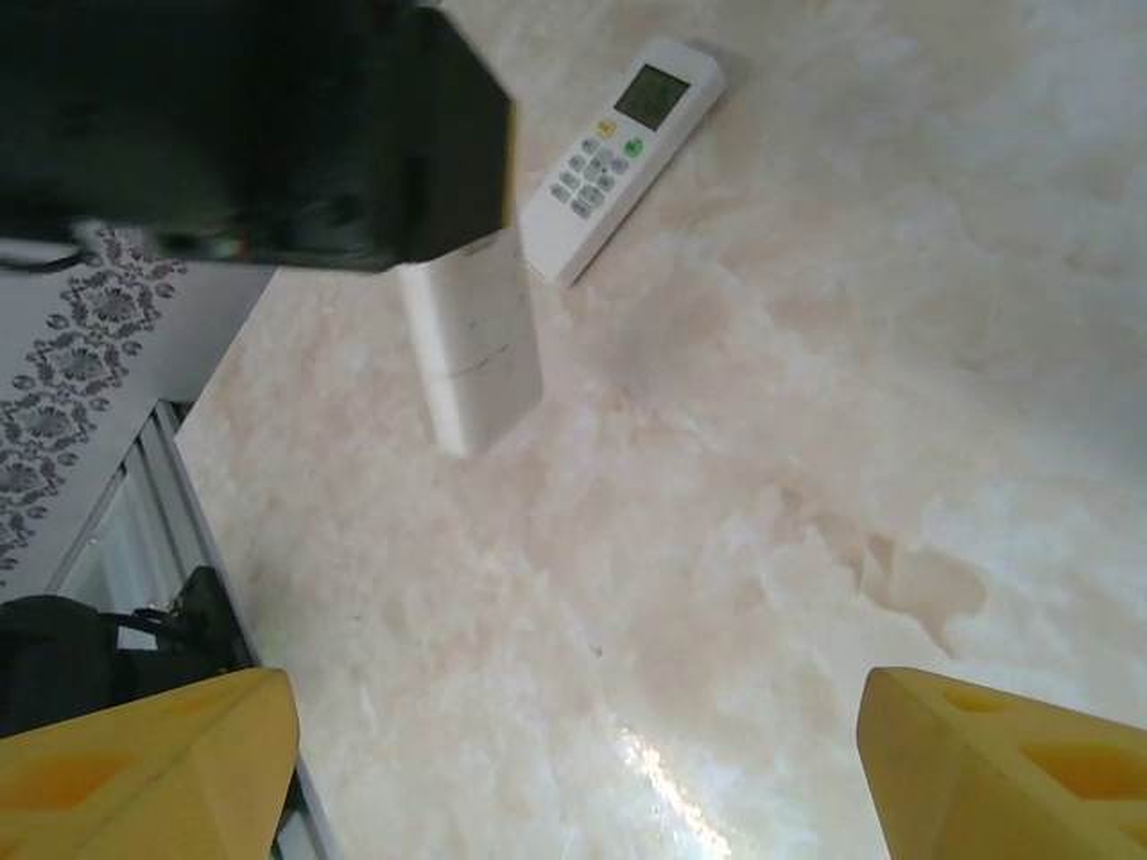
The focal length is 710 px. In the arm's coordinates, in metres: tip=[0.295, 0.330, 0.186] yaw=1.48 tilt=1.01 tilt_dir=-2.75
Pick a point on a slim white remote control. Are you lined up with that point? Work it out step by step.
Slim white remote control: at (674, 81)
Spot straight below the gripper: (902, 718)
Offset right in the image ≈ -0.047 m
Offset up in the image ≈ 0.285 m
Image right, in the arm's axes = (cos(yaw), sin(yaw)) = (cos(1.48), sin(1.48)) = (0.091, 0.996)
Image up, in the arm's axes = (-sin(yaw), cos(yaw)) = (-0.996, 0.091)
Move = offset right × image right + offset up × image up = -0.047 × (0.091, 0.996) + 0.285 × (-0.996, 0.091) = (-0.288, -0.021) m
New position = tip + move = (0.295, 0.330) + (-0.288, -0.021) = (0.007, 0.309) m
Distance to move = √((-0.288)² + (-0.021)²) = 0.289 m
Lined up (within 0.02 m)? 0.289 ≥ 0.02, so no
